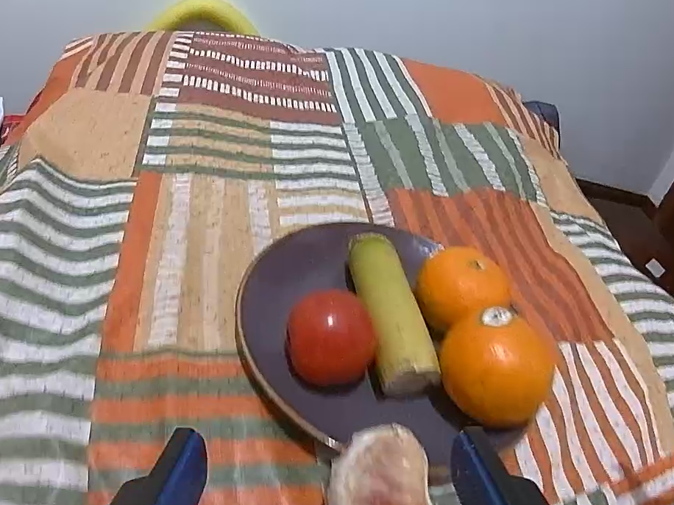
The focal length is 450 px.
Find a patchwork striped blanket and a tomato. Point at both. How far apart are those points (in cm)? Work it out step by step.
Patchwork striped blanket: pixel (8, 364), depth ≈ 20.6 cm
Tomato: pixel (331, 334), depth ≈ 22.0 cm
Difference in the image plane ≈ 18.2 cm
Depth difference = 22.0 − 20.6 = 1.4 cm
Distance = √(difference in the image plane² + depth difference²) = √(18.2² + 1.4²) = 18.3 cm
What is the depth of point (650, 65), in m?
1.256
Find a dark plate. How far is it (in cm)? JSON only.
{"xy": [302, 262], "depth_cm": 29.2}
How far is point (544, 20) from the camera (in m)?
1.127
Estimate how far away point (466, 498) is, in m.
0.102
